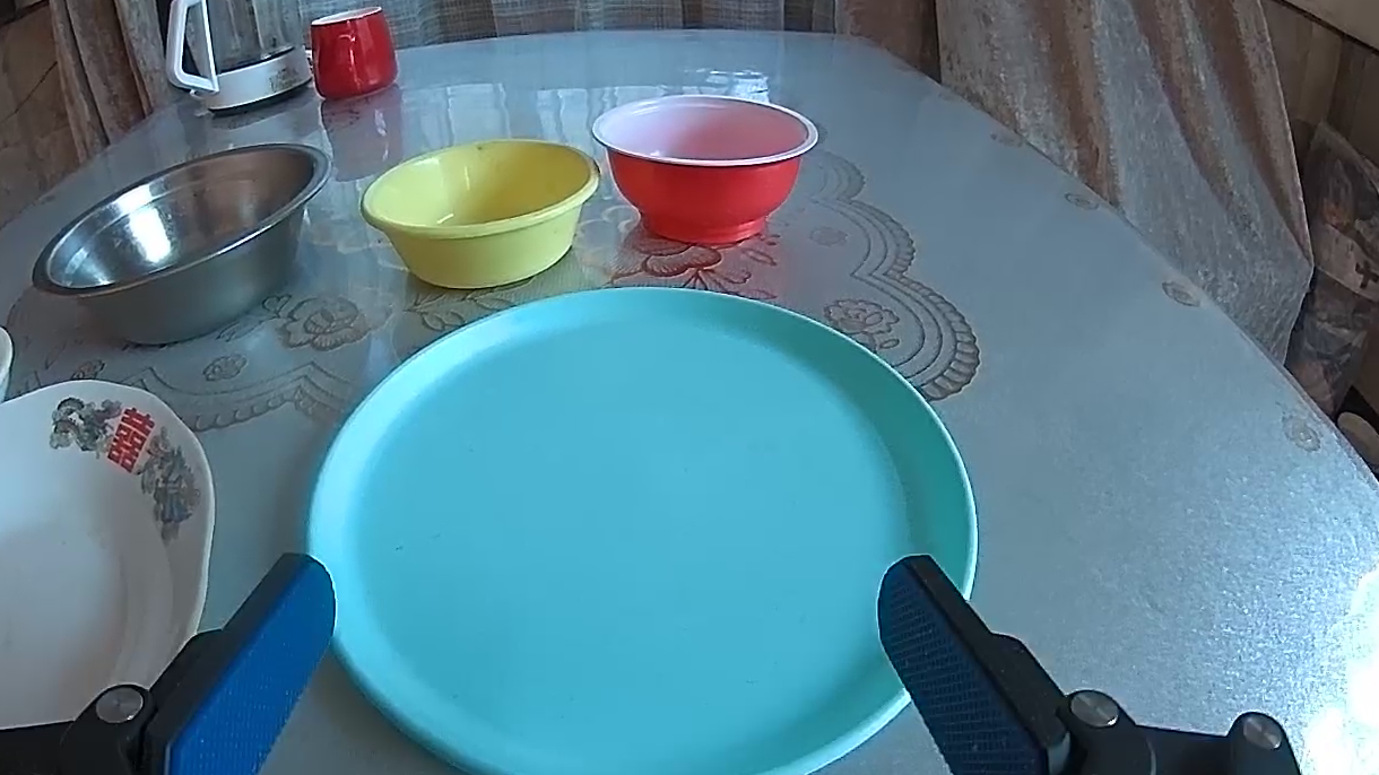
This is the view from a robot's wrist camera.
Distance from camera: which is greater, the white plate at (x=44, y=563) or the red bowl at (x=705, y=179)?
The red bowl.
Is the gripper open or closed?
The gripper is open.
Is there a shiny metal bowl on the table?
Yes, there is a shiny metal bowl on the table.
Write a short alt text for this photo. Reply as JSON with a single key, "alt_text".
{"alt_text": "A gripper reaches over a table set with colourful bowls and plates, with curtains in the background."}
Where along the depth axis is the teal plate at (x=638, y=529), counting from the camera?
Approx. 20.4 cm.
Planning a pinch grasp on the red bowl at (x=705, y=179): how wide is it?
Approx. 9.3 cm.
